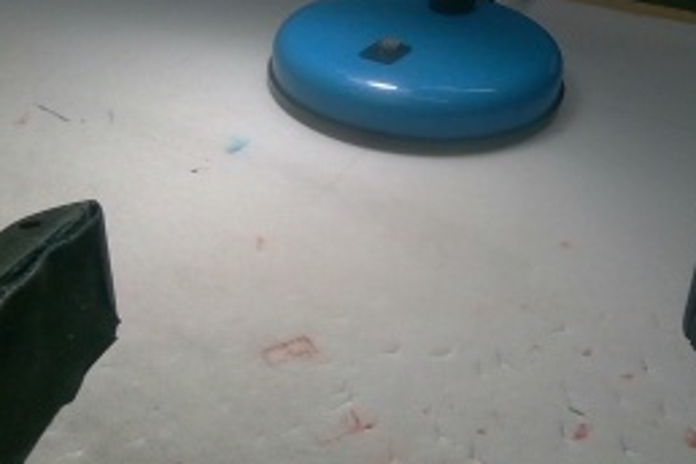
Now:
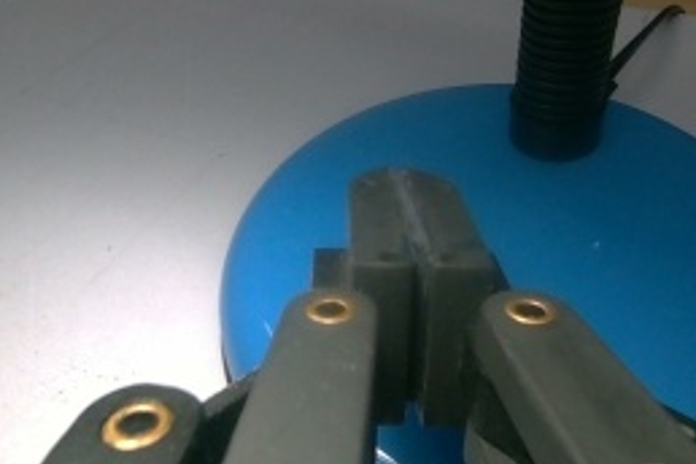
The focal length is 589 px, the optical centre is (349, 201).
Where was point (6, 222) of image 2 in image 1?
[118, 37]
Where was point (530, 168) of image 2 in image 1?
[436, 15]
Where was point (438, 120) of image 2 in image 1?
out of view
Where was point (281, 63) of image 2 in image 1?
out of view
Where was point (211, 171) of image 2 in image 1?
[249, 29]
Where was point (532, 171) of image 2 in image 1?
[438, 16]
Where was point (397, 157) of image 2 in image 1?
[368, 7]
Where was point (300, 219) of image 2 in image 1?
[317, 20]
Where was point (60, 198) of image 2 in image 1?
[151, 31]
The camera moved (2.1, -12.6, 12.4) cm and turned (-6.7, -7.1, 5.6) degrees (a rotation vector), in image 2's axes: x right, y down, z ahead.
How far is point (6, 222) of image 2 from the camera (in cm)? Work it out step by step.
Match in image 1: (118, 37)
Lens distortion: small
Without the rotation = (118, 37) rotated by (6.7, 7.1, -5.6) degrees = (174, -11)
Disparity in y = -11 − 222 = -233 px
Pixels from centre = -11 − 201 = -212 px
Depth = (focal length × move down − pixels from centre × move ahead) / disparity = (589 × (-12.6) − (-212) × 12.4) / (-233) = (-7421.4 − (-2628.8)) / (-233) = -4792.6 / (-233) = 20.6 cm
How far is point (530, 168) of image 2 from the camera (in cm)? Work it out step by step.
Match in image 1: (436, 15)
Lens distortion: small
Without the rotation = (436, 15) rotated by (6.7, 7.1, -5.6) degrees = (495, -82)
Disparity in y = -82 − 168 = -250 px
Pixels from centre = -82 − 201 = -283 px
Depth = (focal length × move down − pixels from centre × move ahead) / disparity = (589 × (-12.6) − (-283) × 12.4) / (-250) = (-7421.4 − (-3509.2)) / (-250) = -3912.2 / (-250) = 15.6 cm
